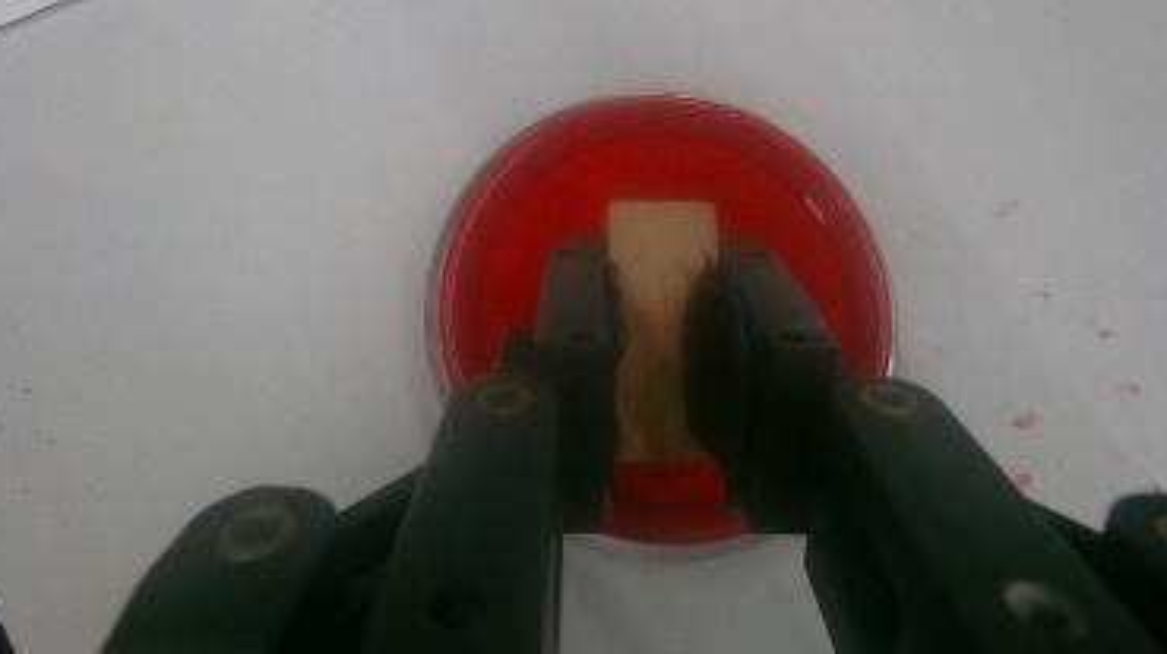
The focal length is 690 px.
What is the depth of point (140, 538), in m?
0.11
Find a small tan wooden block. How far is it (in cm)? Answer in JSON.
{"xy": [659, 232], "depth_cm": 9.6}
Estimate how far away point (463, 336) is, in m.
0.11
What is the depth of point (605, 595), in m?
0.12
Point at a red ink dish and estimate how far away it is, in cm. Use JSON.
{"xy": [662, 146], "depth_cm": 12.3}
